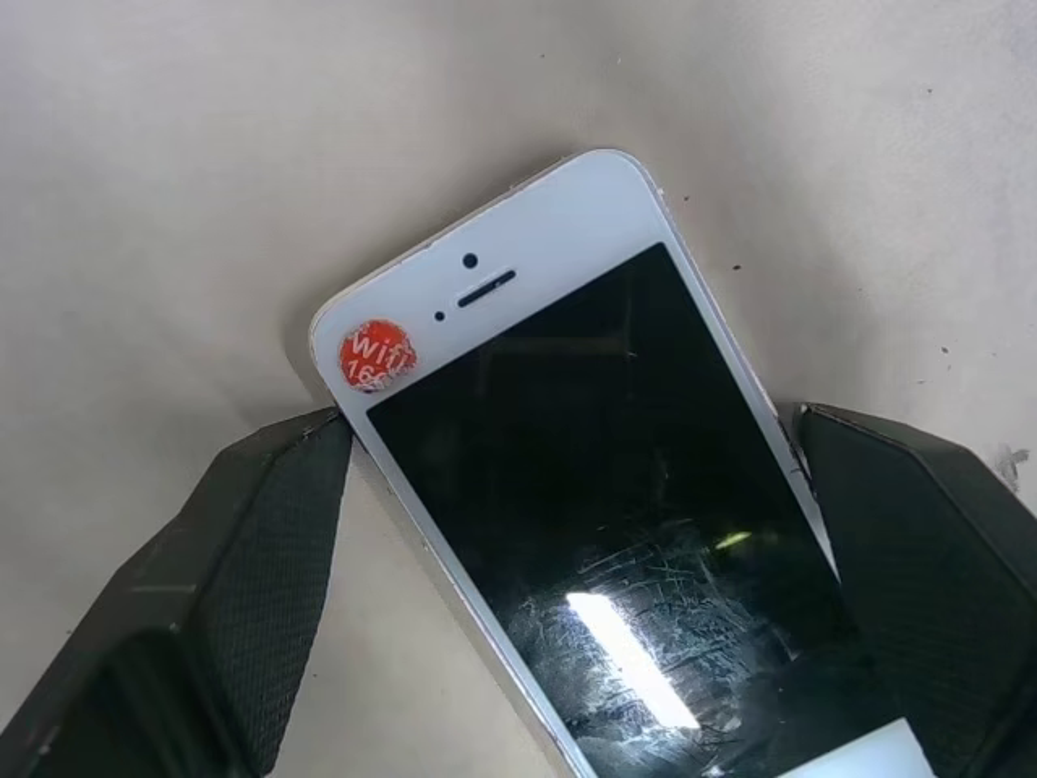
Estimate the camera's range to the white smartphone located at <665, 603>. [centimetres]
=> roughly 10.1 centimetres
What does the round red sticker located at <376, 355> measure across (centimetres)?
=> roughly 1.1 centimetres
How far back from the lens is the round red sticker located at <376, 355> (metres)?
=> roughly 0.095 metres
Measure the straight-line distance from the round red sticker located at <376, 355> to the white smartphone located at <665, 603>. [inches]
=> roughly 2.3 inches
